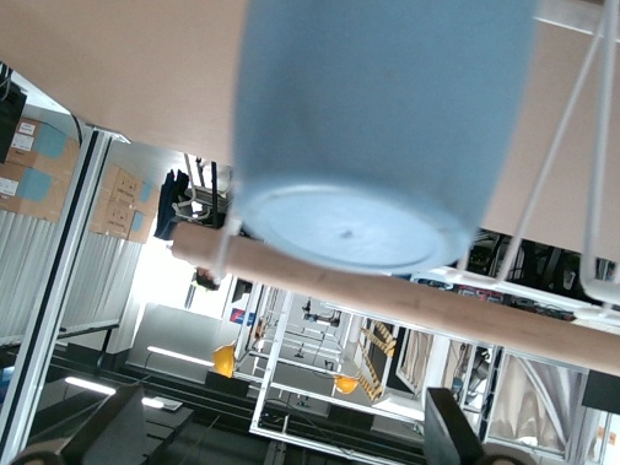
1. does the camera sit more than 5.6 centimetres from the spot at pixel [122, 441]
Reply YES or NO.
YES.
